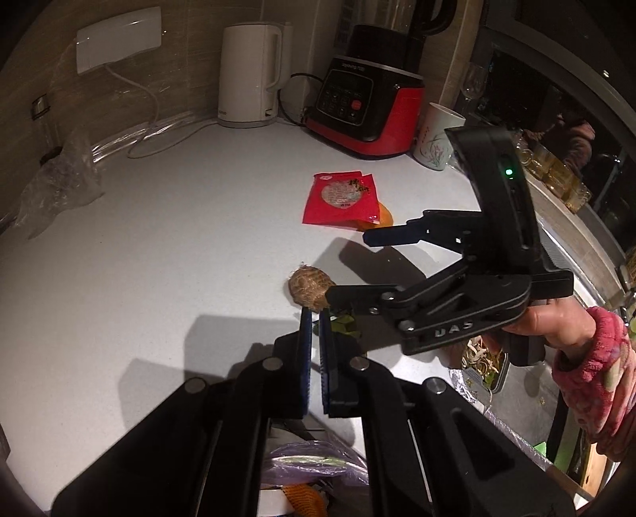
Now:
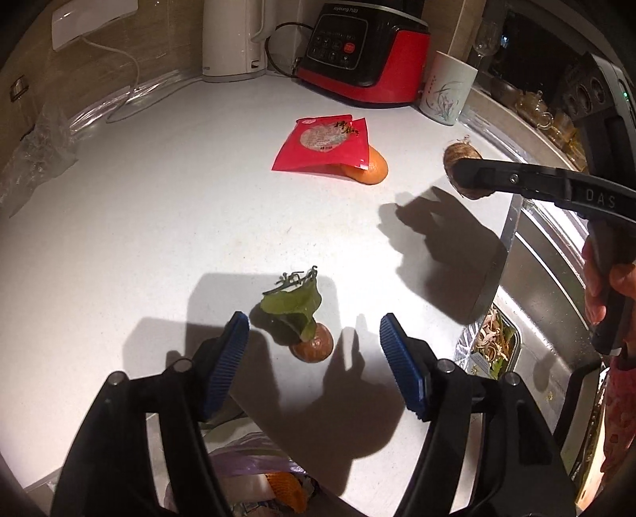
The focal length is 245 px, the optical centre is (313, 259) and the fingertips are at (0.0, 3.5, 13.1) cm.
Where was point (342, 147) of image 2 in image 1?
[358, 204]
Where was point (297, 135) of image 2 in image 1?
[318, 191]
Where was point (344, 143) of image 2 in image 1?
[360, 201]
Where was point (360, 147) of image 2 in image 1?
[372, 204]
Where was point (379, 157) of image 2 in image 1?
[386, 211]
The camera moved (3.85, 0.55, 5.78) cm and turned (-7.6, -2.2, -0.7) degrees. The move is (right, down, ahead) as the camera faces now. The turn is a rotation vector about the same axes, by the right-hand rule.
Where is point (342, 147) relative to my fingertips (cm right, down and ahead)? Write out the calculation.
In image 1: (358, 204)
Lens distortion: small
With the camera's turn undone = (358, 204) rotated by (7.6, 2.2, 0.7) degrees = (371, 169)
Parallax in x = 371 - 342 = 29 px
Pixels from centre = 371 - 313 = 58 px
Depth = (focal length * move right - pixels from centre * move ahead) / parallax = (245 * 3.85 - 58 * 5.78) / 29 = (943.25 - 335.24) / 29 = 608.01 / 29 = 21.0 cm
Right of the camera: about 2.7 cm
Down from the camera: about -10.4 cm
Offset = (right, down, depth) - fingertips = (2.7, -10.4, 21.0) - (0.0, 3.5, 13.1) = (2.7, -13.9, 7.9) cm
Is that point where the fingertips would close? no
